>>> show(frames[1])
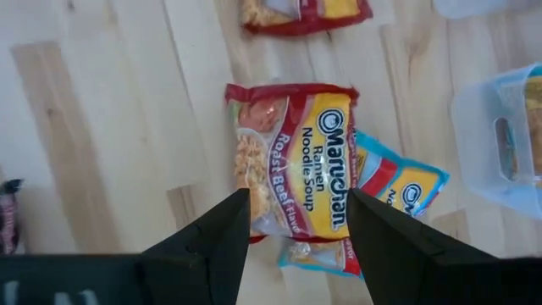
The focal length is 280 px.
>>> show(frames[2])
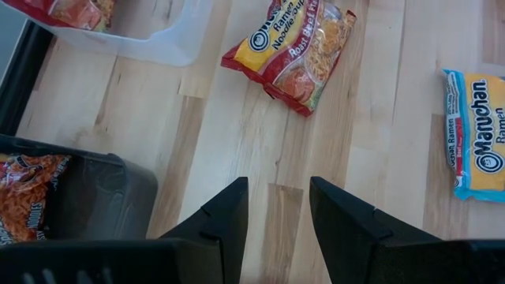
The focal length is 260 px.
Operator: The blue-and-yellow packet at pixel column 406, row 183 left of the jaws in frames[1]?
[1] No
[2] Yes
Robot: 1
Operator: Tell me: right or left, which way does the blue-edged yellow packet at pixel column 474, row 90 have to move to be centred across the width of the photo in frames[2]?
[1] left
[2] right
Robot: 1
